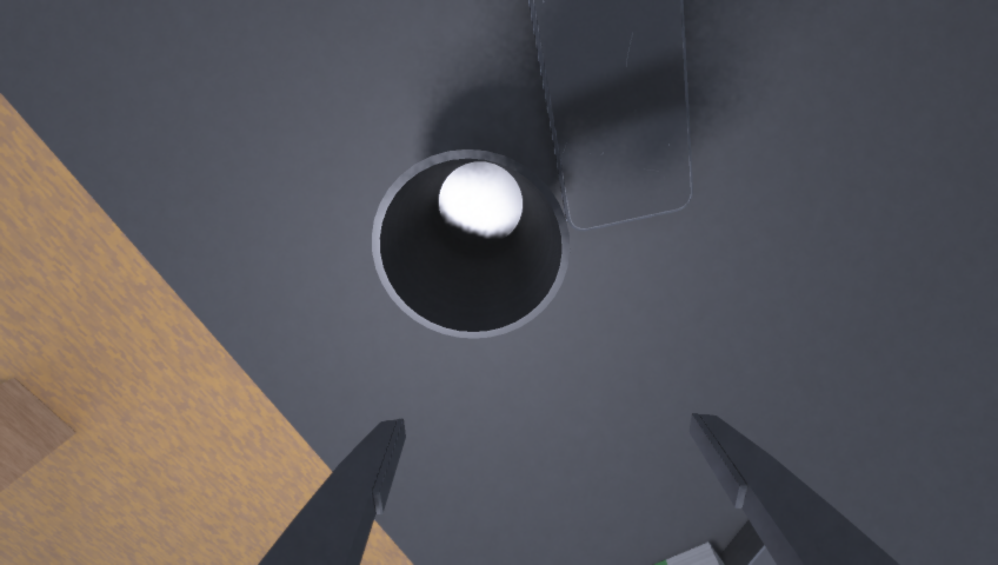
Centering the claw on the phone seen at (616, 106) means moving it 0.05 m to the right and 0.08 m up.
For the fingers to line up with the cup seen at (471, 244), the hand should shift 0.03 m to the left.
For the jaws to point directly at the block seen at (746, 549), the camera frame direction is down.
